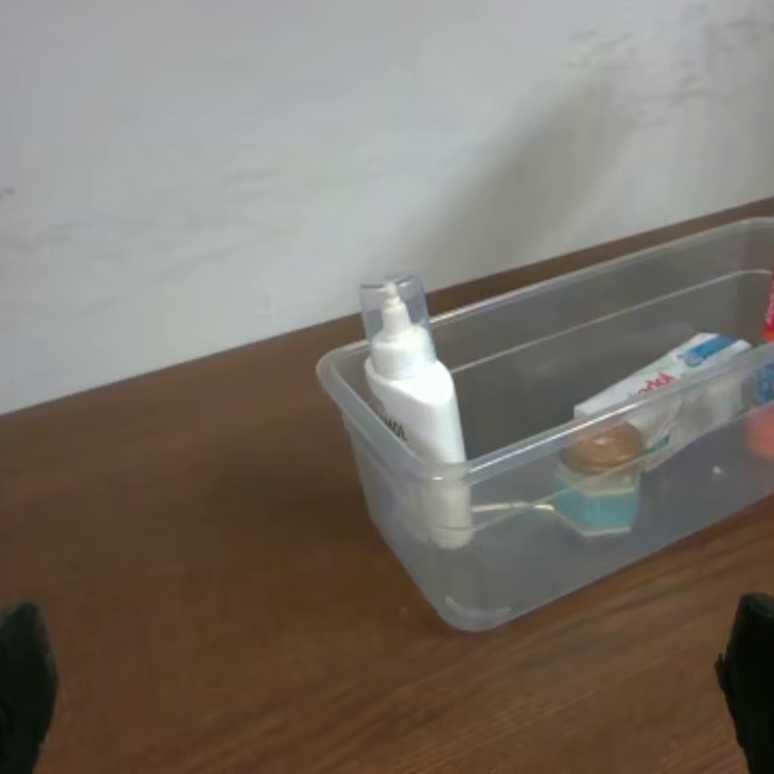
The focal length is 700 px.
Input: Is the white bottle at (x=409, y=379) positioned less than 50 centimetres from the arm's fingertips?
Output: yes
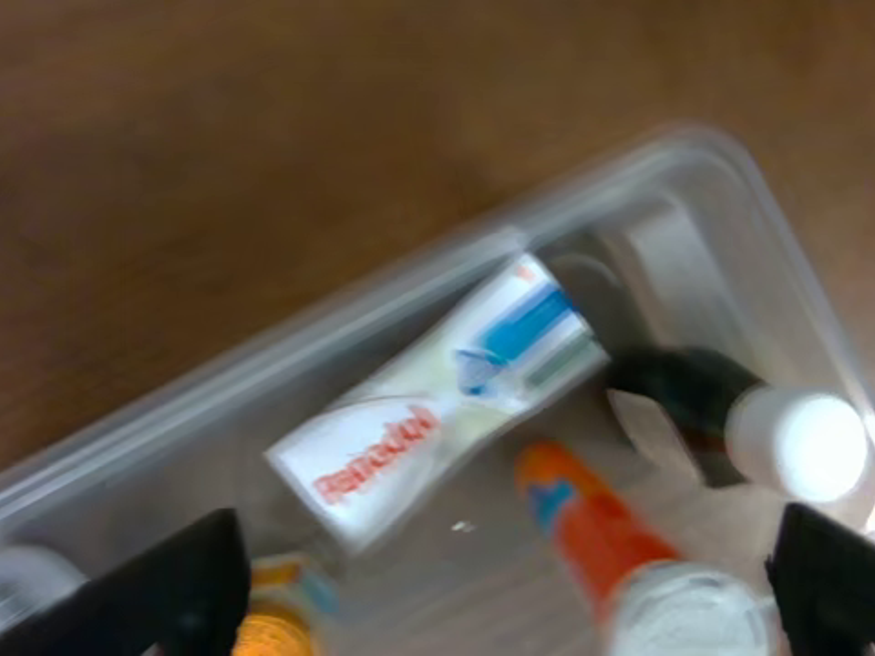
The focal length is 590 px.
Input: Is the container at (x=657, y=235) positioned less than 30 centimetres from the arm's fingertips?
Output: yes
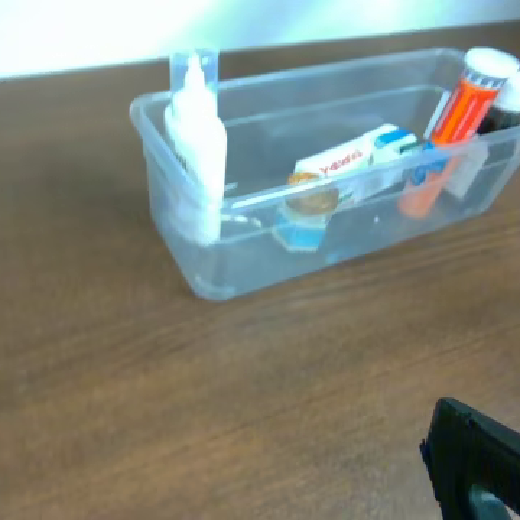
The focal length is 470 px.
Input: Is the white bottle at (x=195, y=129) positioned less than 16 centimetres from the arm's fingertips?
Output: no
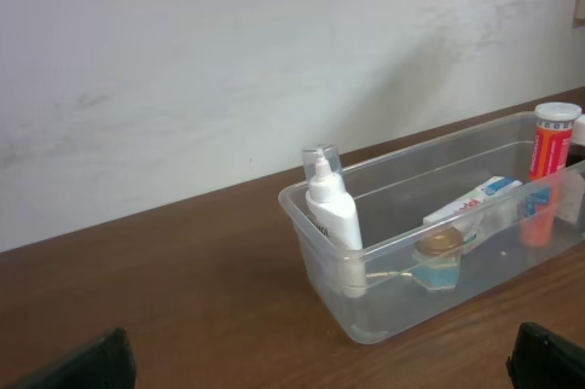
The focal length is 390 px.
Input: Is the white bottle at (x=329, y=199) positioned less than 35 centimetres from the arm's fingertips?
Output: yes
